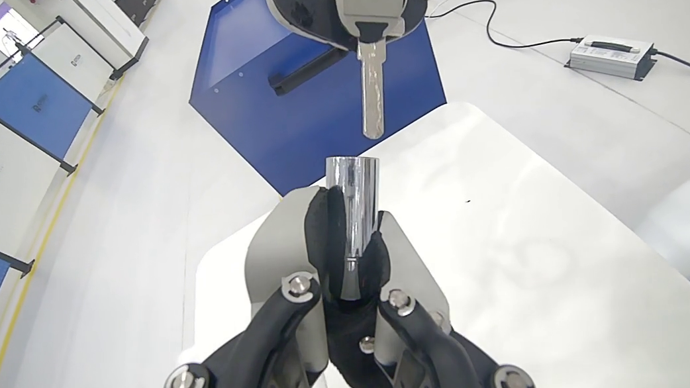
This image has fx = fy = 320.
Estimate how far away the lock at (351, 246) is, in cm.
11.0
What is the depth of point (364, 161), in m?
0.110
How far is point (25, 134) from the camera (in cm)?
317.8
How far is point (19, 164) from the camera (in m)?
2.995
